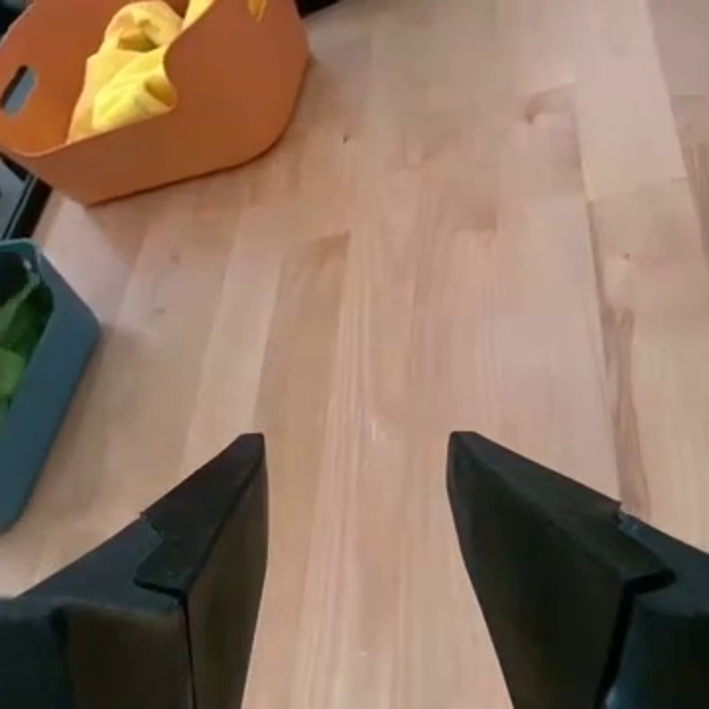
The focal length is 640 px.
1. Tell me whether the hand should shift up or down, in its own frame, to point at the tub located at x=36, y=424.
It's down in the gripper's frame.
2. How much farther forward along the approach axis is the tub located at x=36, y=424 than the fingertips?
Looks like 29.5 cm.
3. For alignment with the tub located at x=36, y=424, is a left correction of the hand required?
Yes.
